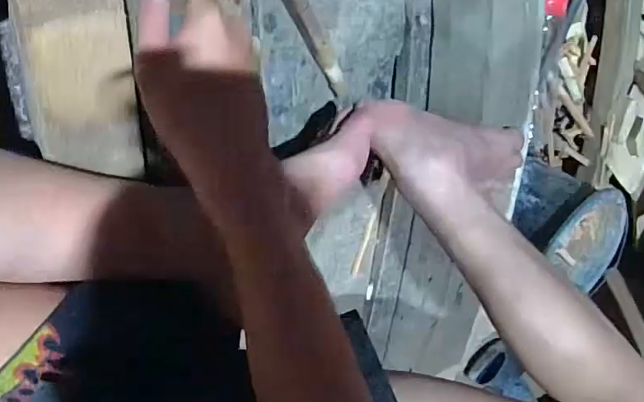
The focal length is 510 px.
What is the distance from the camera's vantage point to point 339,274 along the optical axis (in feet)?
2.335

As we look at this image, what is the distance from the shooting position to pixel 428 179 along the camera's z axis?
0.470 m

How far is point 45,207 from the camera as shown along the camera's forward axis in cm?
26.8

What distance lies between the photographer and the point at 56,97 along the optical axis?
302 mm

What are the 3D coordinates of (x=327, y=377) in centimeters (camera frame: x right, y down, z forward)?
(0.7, 10.3, 29.2)

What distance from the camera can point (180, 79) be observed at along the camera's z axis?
26.2cm

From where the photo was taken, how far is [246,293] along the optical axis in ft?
0.955

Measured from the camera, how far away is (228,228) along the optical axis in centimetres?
27.8

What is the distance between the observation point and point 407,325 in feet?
2.601

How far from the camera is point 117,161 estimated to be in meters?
0.352
